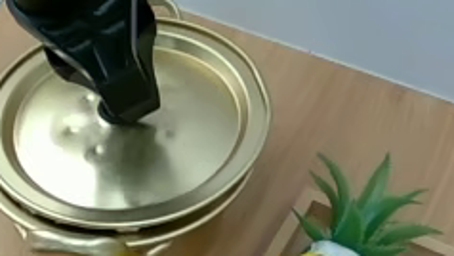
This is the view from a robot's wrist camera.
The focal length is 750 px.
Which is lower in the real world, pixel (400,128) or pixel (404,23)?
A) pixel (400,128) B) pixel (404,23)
A
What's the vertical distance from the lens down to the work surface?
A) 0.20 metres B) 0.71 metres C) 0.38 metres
C
